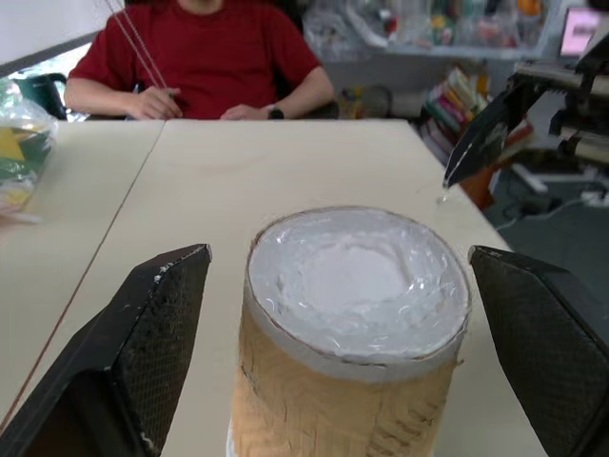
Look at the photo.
Query: In this picture, how far from the camera is the spot at (x=211, y=91)? [centimetres] Digits only.
Result: 92.2
Query: Ranking the red shirt at pixel (x=206, y=52) and the spot at (x=398, y=339) by distance from the camera, which comes out farther?
Result: red shirt at pixel (x=206, y=52)
Query: Please compute the straight-line distance between the spot at (x=127, y=291) and the red shirt at pixel (x=206, y=52). [centimetres] Digits only.
Result: 96.8
Query: Would the spot at (x=162, y=403) be farther from the viewpoint than the spot at (x=2, y=216)?
Result: No.
Query: camera to the spot at (x=579, y=374) distance pls
[centimetres] Digits only.
Result: 6.0
